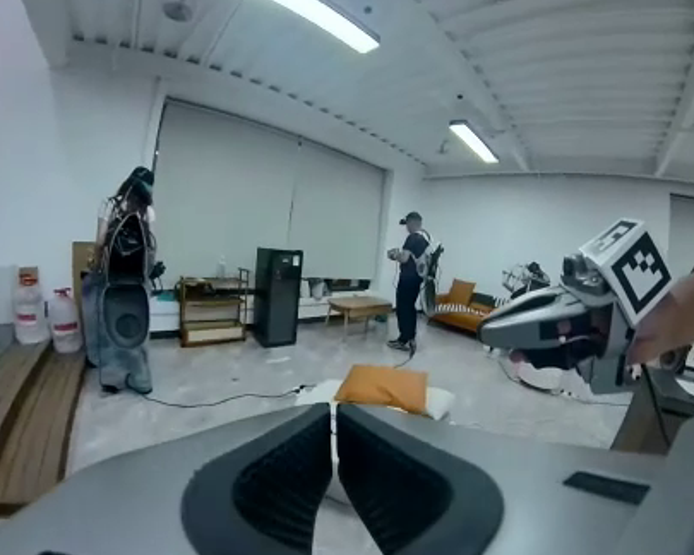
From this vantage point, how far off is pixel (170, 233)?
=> 2.34 m
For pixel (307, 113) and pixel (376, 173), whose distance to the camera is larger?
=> pixel (376, 173)
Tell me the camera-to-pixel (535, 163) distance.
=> 3.41 m
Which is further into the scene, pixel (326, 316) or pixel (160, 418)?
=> pixel (326, 316)
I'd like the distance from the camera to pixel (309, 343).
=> 2.90 m
